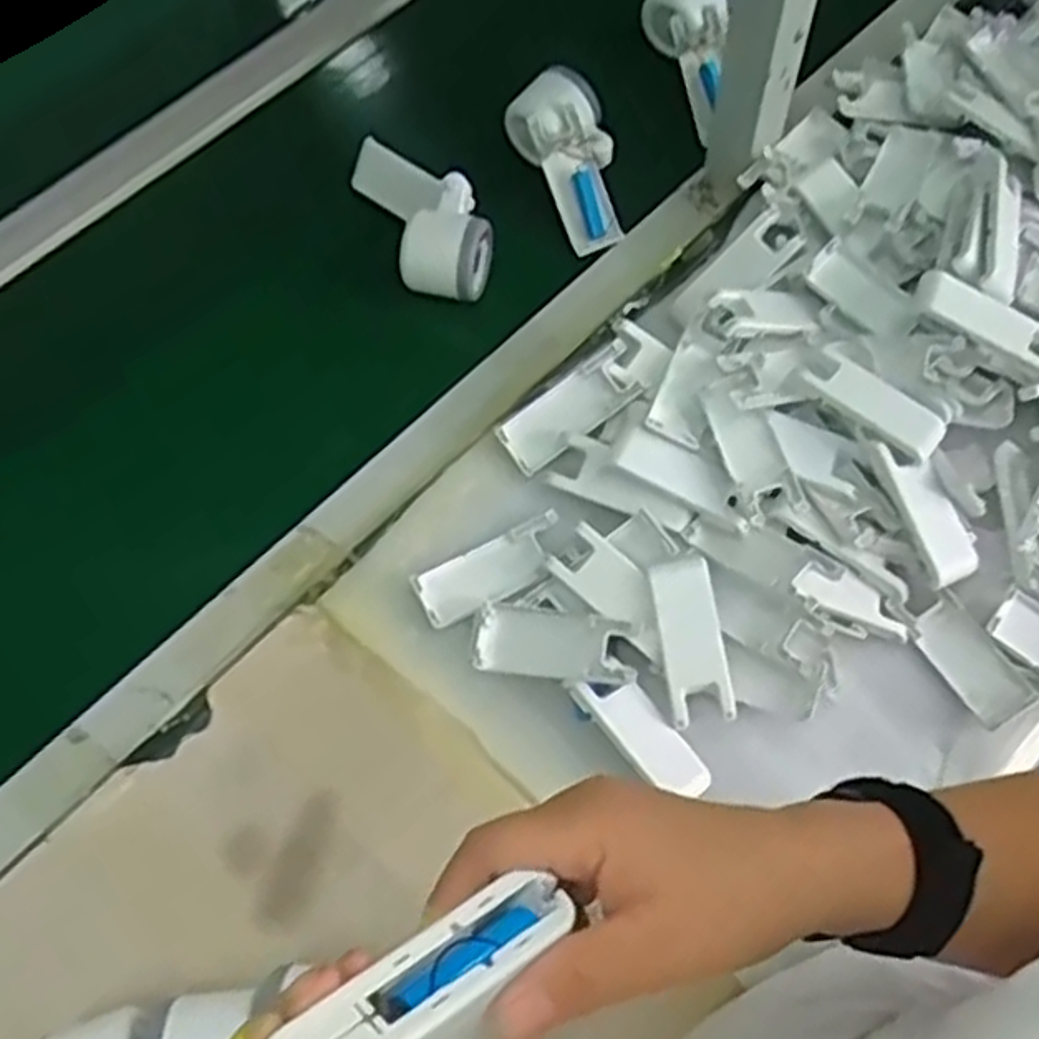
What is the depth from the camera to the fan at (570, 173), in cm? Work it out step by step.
Edges: (530, 81), (622, 237)
True size across the line of sight ~ 13.6 cm
Size in pixels = sqrt((622 - 530)**2 + (237 - 81)**2) = 181 px
Focal length ~ 1020 px
Depth = focal length * true size / size in pixels = 1020 * 13.6 / 181 = 76.6 cm
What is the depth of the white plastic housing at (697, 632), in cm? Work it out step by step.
Edges: (693, 555), (726, 718)
True size across the line of sight ~ 10.5 cm
Size in pixels = sqrt((726 - 693)**2 + (718 - 555)**2) = 166 px
Depth = focal length * true size / size in pixels = 1020 * 10.5 / 166 = 64.5 cm
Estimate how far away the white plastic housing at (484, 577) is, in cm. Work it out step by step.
Edges: (412, 589), (557, 516)
True size across the line of sight ~ 10.7 cm
Size in pixels = sqrt((557 - 412)**2 + (589 - 516)**2) = 162 px
Depth = focal length * true size / size in pixels = 1020 * 10.7 / 162 = 67.4 cm
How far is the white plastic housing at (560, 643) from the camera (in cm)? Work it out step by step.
Edges: (473, 649), (626, 669)
True size across the line of sight ~ 9.7 cm
Size in pixels = sqrt((626 - 473)**2 + (669 - 649)**2) = 154 px
Depth = focal length * true size / size in pixels = 1020 * 9.7 / 154 = 64.2 cm
